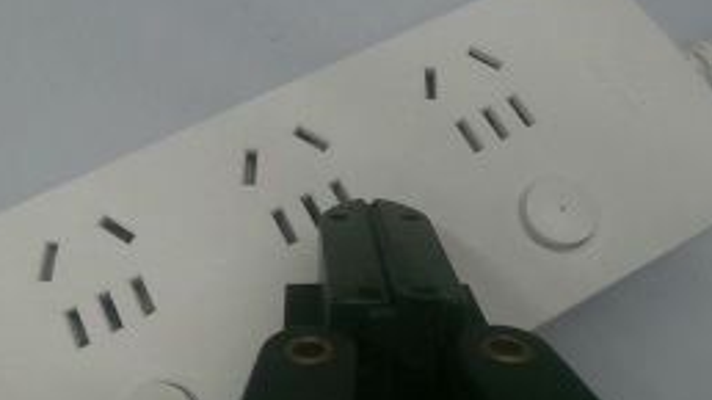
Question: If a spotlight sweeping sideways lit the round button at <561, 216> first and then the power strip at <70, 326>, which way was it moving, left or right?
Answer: Left.

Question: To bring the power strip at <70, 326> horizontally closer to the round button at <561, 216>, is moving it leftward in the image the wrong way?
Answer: Yes.

